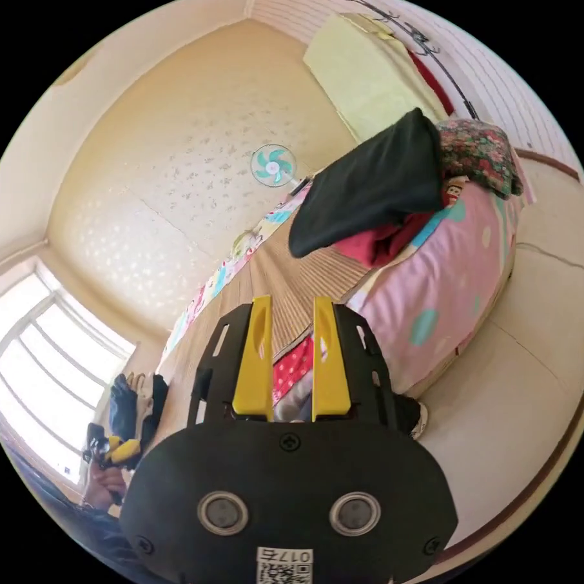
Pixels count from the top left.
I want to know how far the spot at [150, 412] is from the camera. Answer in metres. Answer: 0.59 metres
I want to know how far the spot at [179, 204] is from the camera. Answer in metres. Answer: 1.57 metres
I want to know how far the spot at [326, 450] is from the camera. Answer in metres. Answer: 0.04 metres
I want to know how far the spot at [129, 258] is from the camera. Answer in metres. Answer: 1.66 metres
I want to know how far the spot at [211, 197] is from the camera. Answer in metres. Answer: 1.63 metres
